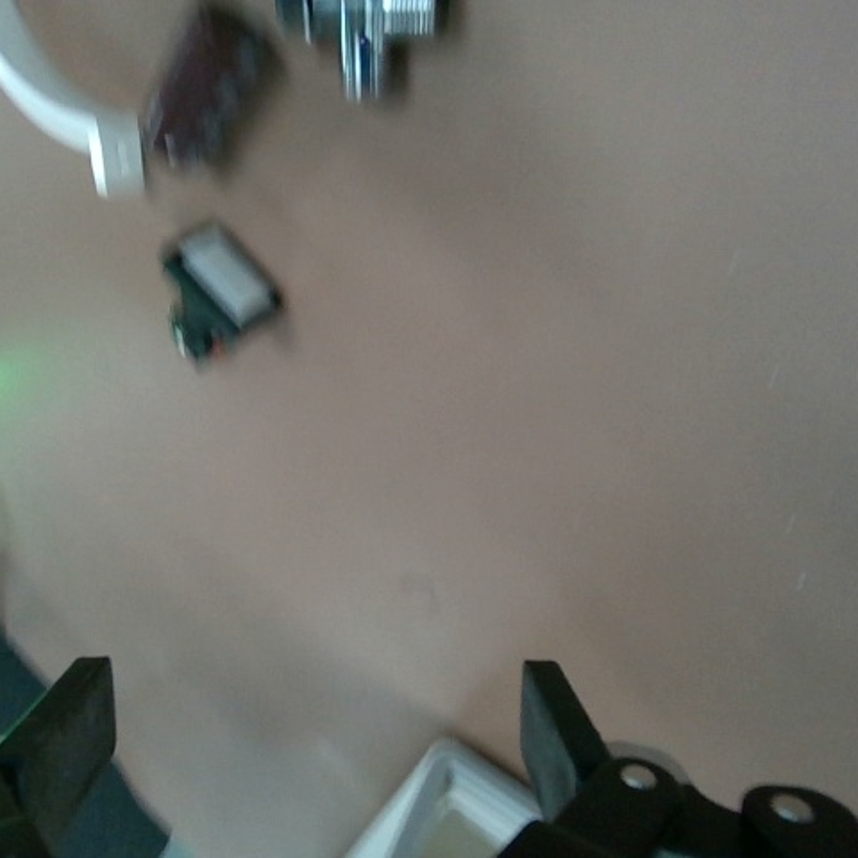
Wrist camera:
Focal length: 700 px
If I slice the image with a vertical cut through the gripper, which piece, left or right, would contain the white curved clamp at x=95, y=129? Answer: left
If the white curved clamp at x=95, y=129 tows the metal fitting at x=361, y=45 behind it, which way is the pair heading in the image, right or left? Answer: left
